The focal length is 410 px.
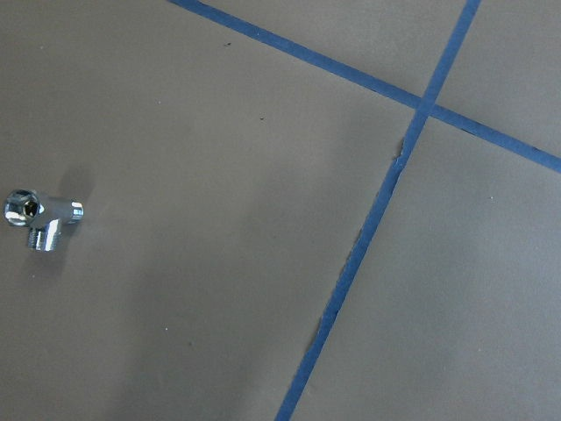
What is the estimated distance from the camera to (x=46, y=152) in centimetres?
31.5

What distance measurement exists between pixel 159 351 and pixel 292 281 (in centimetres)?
11.2

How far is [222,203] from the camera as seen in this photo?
12.12 inches

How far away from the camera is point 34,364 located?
304 mm

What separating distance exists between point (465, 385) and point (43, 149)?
36.4 cm

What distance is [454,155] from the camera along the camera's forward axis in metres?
0.30

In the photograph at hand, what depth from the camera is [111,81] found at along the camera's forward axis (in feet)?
1.04

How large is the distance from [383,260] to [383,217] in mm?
32

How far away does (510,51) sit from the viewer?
30.9cm

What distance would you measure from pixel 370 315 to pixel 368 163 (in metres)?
0.11

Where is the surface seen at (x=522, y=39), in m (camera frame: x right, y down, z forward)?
(0.185, -0.130, 0.309)

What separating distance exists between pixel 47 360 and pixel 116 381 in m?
0.06

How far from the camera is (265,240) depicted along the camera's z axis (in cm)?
30.5

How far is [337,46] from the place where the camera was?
1.027 feet

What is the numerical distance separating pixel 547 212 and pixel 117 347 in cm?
33.6

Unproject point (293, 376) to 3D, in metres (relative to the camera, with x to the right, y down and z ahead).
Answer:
(0.009, 0.123, 0.298)

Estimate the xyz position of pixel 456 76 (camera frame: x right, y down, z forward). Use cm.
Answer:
(13.3, -10.1, 30.9)

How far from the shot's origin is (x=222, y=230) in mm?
307
